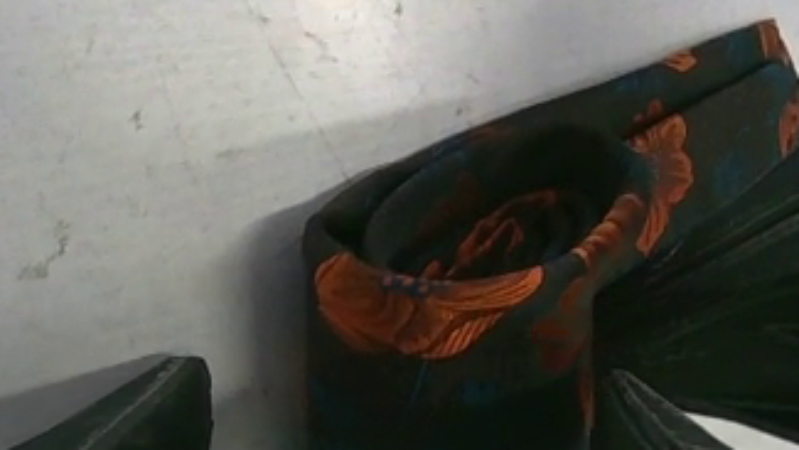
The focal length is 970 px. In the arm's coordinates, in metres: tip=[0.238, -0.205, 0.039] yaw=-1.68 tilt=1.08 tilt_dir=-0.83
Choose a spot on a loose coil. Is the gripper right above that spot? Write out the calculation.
Loose coil: at (458, 414)
Going straight down, the gripper lands at: (395, 387)
Gap right in the image ≈ 0.001 m
Gap up in the image ≈ -0.002 m
Image right, in the arm's axes = (cos(yaw), sin(yaw)) = (cos(-1.68), sin(-1.68)) = (-0.109, -0.994)
Image up, in the arm's axes = (-sin(yaw), cos(yaw)) = (0.994, -0.109)
Move = gap right × image right + gap up × image up = 0.001 × (-0.109, -0.994) + (-0.002) × (0.994, -0.109) = (-0.002, -0.001) m
New position = tip + move = (0.238, -0.205) + (-0.002, -0.001) = (0.236, -0.206) m
Length of the move = √((-0.002)² + (-0.001)²) = 0.002 m
Lined up (within 0.02 m)? 0.002 < 0.02, so yes
